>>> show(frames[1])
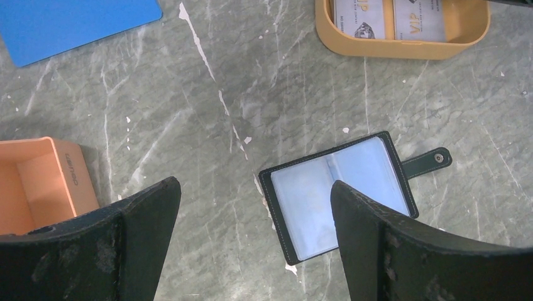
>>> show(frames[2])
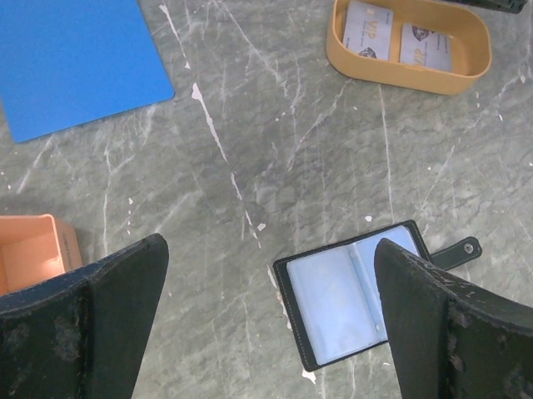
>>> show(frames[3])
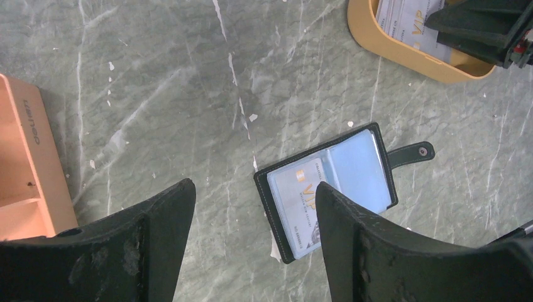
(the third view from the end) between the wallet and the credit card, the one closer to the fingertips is the wallet.
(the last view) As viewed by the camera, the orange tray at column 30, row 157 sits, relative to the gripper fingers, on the left.
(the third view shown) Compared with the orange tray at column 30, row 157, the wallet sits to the right in the photo.
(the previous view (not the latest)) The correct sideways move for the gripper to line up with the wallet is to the right.
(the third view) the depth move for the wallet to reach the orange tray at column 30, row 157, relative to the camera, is closer
